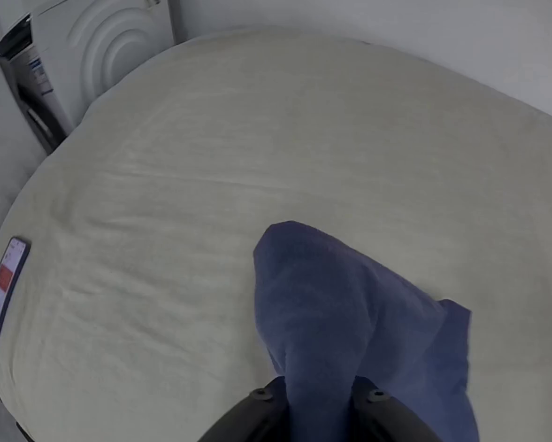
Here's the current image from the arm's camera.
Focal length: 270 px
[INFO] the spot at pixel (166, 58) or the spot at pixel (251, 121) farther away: The spot at pixel (166, 58).
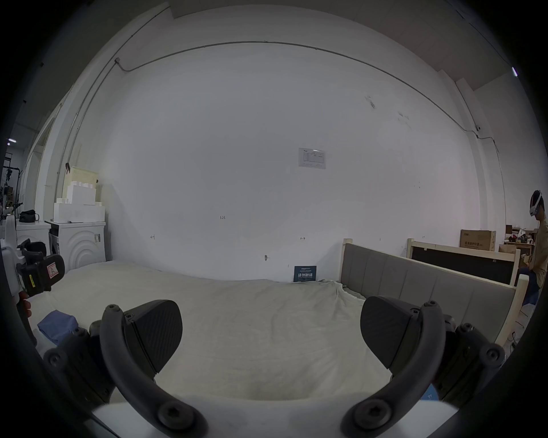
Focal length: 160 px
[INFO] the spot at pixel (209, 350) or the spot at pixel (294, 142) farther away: The spot at pixel (294, 142).
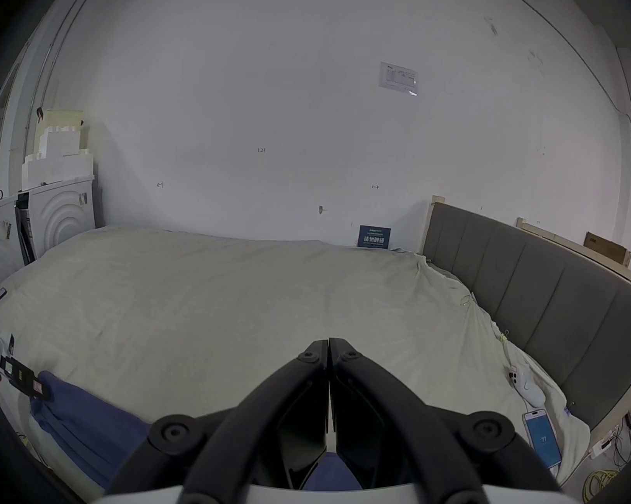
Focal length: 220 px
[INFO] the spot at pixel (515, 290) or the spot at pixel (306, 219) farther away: The spot at pixel (306, 219).
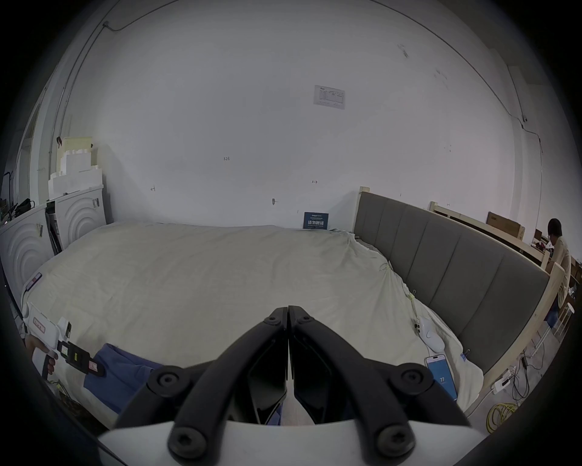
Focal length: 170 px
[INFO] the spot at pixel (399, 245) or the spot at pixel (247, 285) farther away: The spot at pixel (399, 245).
